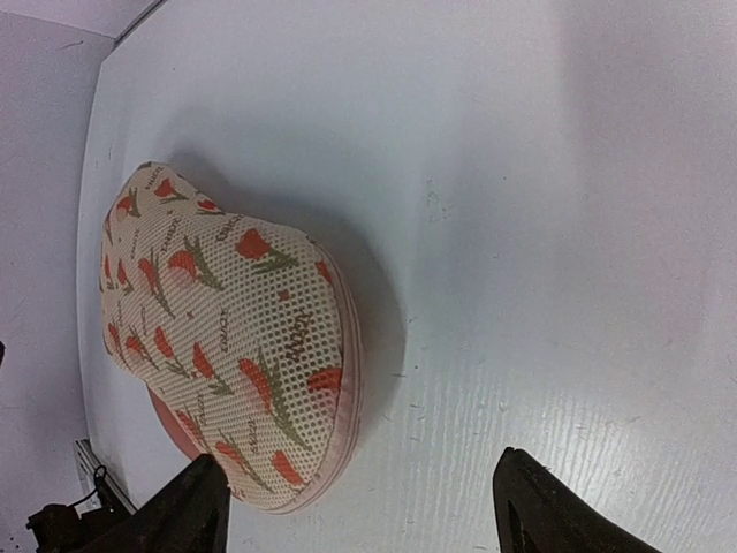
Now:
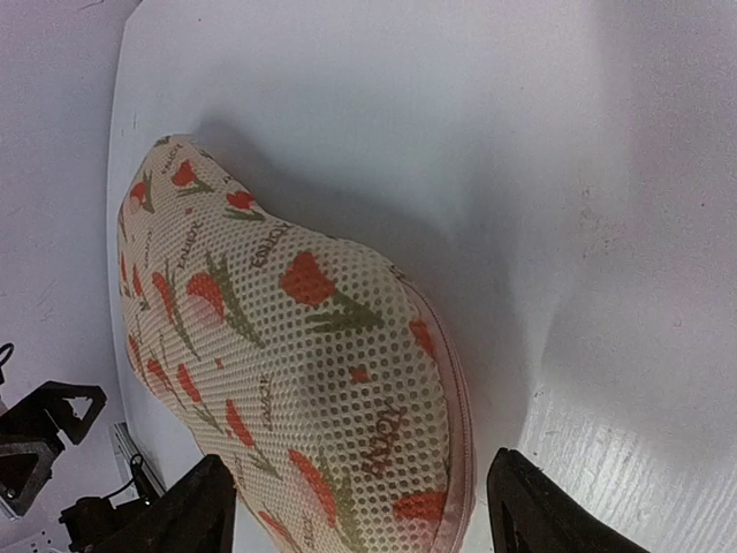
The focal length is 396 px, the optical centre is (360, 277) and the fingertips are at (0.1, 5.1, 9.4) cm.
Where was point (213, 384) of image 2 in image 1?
[184, 334]
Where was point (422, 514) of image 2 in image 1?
[326, 385]
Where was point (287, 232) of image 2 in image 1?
[240, 219]
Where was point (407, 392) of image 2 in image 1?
[312, 302]
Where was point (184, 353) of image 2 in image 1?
[162, 316]
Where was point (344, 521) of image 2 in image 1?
[276, 401]
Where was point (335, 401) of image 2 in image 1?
[269, 313]
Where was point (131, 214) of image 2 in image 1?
[118, 222]
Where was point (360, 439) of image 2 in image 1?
[284, 336]
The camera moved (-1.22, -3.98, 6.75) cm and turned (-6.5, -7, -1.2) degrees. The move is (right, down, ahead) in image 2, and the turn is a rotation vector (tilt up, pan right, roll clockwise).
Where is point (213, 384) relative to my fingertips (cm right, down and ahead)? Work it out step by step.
In image 1: (184, 334)
Lens distortion: large, but it mostly cancels out here
Without the rotation = (184, 334) rotated by (6.5, 7, 1.2) degrees = (240, 284)
Shift in y = 284 - 384 = -100 px
Pixels from centre = 284 - 277 = 7 px
Depth = (focal length × move down - pixels from centre × move ahead) / shift = (396 × (-3.98) - 7 × 6.75) / (-100) = (-1576.08 - 47.25) / (-100) = -1623.33 / (-100) = 16.2 cm
Right of the camera ≈ -6.5 cm
Down from the camera ≈ 4.7 cm
From the fingertips = (right, down, depth) - fingertips = (-6.5, 4.7, 16.2) - (0.1, 5.1, 9.4) = (-6.6, -0.4, 6.8) cm
Between the fingers? no
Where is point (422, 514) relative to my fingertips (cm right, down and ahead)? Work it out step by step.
In image 1: (326, 385)
Lens distortion: too large to triangulate
Estimated depth ≈ 9.7 cm
Right of the camera ≈ 1.7 cm
Down from the camera ≈ 6.7 cm
From the fingertips = (right, down, depth) - fingertips = (1.7, 6.7, 9.7) - (0.1, 5.1, 9.4) = (1.6, 1.6, 0.3) cm
Between the fingers? maybe
